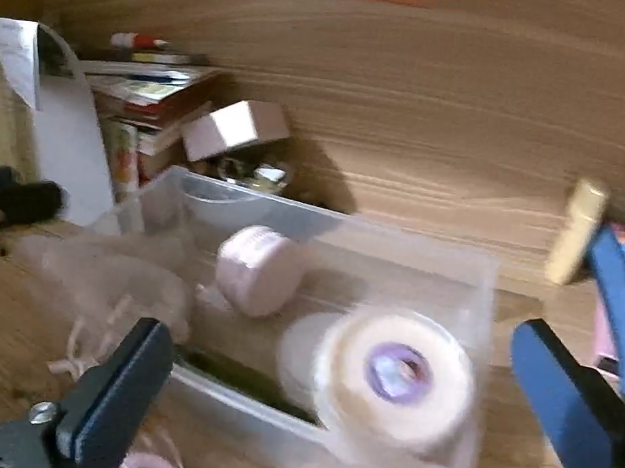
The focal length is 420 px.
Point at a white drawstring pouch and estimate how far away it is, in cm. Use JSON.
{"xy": [123, 281], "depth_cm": 20.8}
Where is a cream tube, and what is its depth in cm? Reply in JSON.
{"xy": [578, 240], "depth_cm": 31.9}
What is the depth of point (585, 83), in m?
0.303
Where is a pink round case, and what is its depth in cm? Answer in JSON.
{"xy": [259, 270], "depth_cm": 25.9}
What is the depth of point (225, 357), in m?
0.258
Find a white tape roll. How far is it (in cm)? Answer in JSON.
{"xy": [401, 379], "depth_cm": 16.1}
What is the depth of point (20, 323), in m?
0.252
